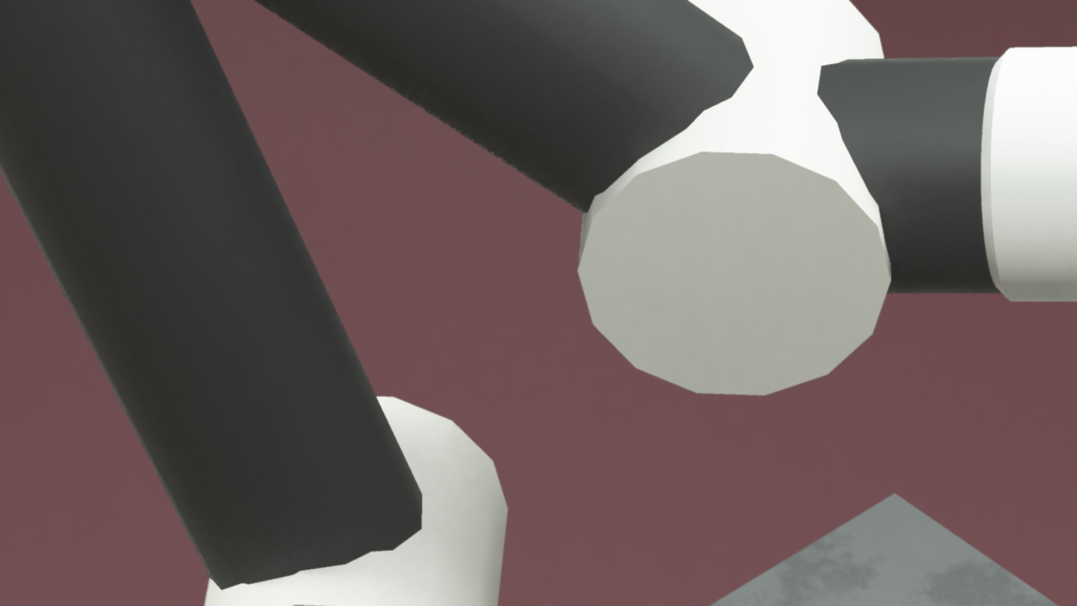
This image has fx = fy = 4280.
Question: the surface at <214, 24> or the surface at <182, 36> nearer to camera
Tell me briefly.
Answer: The surface at <182, 36>, I think.

Question: I want the one farther from the camera, the surface at <957, 333> or the surface at <801, 91>. Answer in a sentence.
Answer: The surface at <957, 333> is further.

Question: Distance, the surface at <801, 91> to the surface at <182, 36>? Tell me briefly.
Answer: About 6.4 inches, straight-line.

Question: What's the distance to the surface at <201, 511> from the camera position? Tell me briefly.
Answer: Roughly 44.2 inches from the viewpoint.

Question: does the surface at <442, 591> exceed 60 inches in distance from the camera
Answer: no

Question: Please give distance of the surface at <214, 24> from the surface at <201, 511>. Answer in a sentence.
Answer: My estimate is 74.9 inches.

Question: For this image, determine the depth of the surface at <828, 172>. Answer in a sentence.
Answer: I'd say 42.5 inches.

